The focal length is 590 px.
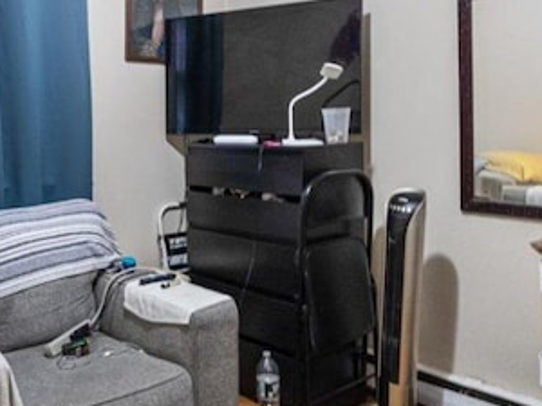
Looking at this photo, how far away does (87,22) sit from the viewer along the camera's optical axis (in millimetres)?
2601

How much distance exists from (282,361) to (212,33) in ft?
5.05

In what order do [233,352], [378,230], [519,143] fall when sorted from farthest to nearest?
[378,230]
[519,143]
[233,352]

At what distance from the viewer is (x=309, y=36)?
2.64 metres

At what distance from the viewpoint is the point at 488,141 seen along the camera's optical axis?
8.25 feet

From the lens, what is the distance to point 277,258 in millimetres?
2505

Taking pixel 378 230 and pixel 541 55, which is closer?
pixel 541 55

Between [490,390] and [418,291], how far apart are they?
54 cm

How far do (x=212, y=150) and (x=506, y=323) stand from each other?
1.34m

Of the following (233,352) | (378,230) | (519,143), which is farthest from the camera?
(378,230)

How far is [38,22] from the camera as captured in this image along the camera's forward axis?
237 cm

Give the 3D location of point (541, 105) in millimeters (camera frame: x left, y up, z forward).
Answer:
(-951, 368, 2362)

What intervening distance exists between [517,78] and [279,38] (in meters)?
0.96

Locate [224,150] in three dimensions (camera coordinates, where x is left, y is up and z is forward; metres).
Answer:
(0.21, 0.24, 2.63)

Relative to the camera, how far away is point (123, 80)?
2.89 metres

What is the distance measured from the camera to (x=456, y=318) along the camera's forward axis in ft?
8.91

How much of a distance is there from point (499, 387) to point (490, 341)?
17 centimetres

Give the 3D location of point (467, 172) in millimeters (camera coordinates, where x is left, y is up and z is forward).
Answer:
(-757, 137, 2578)

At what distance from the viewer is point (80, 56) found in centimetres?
253

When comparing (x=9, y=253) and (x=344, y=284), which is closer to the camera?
(x=9, y=253)

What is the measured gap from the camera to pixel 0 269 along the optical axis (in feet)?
6.77

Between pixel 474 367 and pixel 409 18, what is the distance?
57.8 inches

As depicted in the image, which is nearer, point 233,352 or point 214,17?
point 233,352
